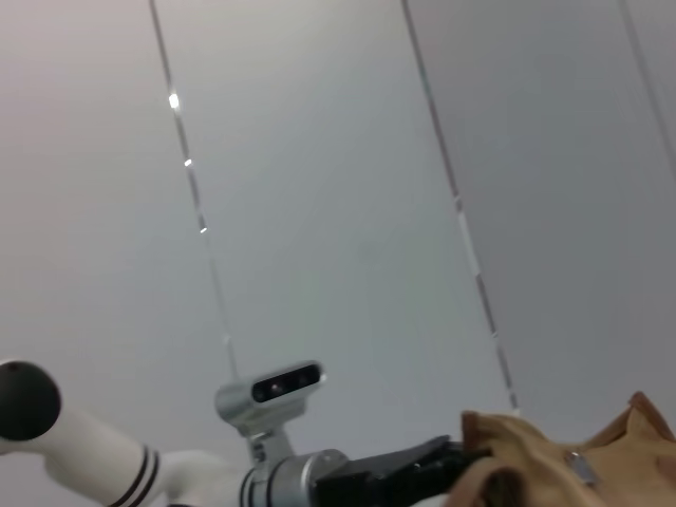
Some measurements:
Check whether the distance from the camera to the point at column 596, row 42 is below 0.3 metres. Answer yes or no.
No.
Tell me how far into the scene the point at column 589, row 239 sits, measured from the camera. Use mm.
785 millimetres from the camera.
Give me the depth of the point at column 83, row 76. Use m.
Somewhere near 0.887 metres.
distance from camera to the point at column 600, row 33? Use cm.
About 71.5 centimetres from the camera.
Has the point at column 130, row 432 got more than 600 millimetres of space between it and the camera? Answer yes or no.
Yes.
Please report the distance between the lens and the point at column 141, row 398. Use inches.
It's roughly 33.1 inches from the lens.
